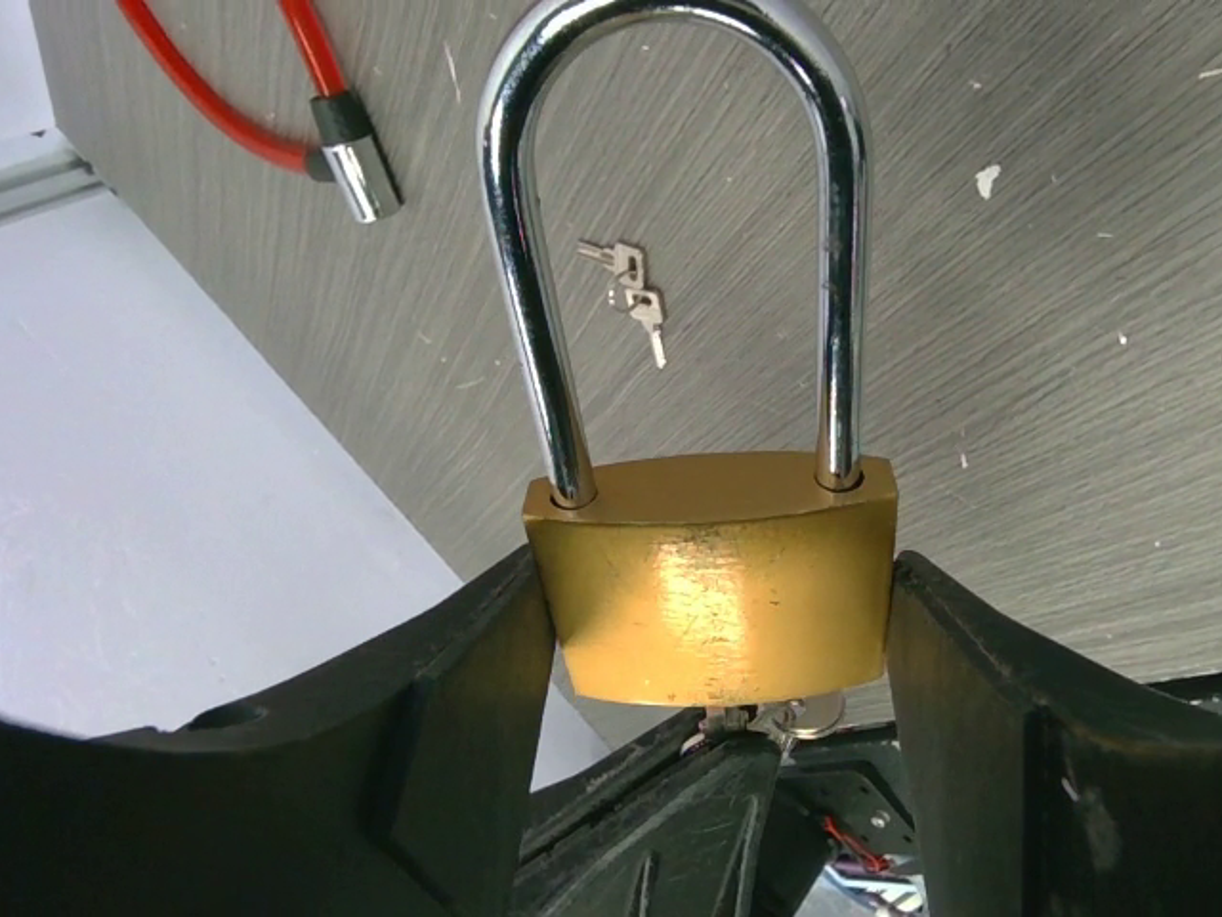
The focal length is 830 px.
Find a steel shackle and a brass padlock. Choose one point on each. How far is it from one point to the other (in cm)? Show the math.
Steel shackle: pixel (516, 71), depth ~ 8.9 cm
Brass padlock: pixel (713, 554), depth ~ 13.0 cm
Offset across the image ~ 6.0 cm
Depth offset = 13.0 - 8.9 = 4.1 cm
Distance = sqrt(offset across the image**2 + depth offset**2) = sqrt(6.0**2 + 4.1**2) = 7.3 cm
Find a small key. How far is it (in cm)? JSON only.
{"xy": [623, 256], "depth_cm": 35.4}
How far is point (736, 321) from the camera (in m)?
0.341
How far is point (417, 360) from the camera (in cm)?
52.4
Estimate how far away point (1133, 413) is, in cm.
26.1
